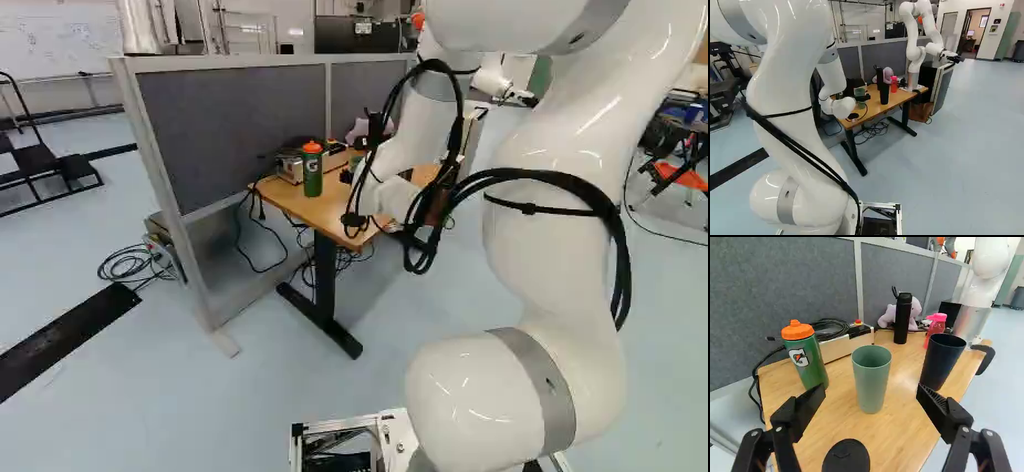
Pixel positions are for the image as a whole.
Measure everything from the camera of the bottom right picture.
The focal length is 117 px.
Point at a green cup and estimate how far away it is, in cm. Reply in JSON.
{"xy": [871, 379], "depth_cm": 23.2}
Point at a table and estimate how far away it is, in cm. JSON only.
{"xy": [891, 438], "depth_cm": 26.6}
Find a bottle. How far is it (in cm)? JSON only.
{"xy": [811, 361], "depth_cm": 30.0}
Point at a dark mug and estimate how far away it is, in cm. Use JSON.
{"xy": [940, 361], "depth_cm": 31.1}
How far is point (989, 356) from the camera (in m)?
0.547
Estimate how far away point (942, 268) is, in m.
1.169
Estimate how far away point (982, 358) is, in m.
0.533
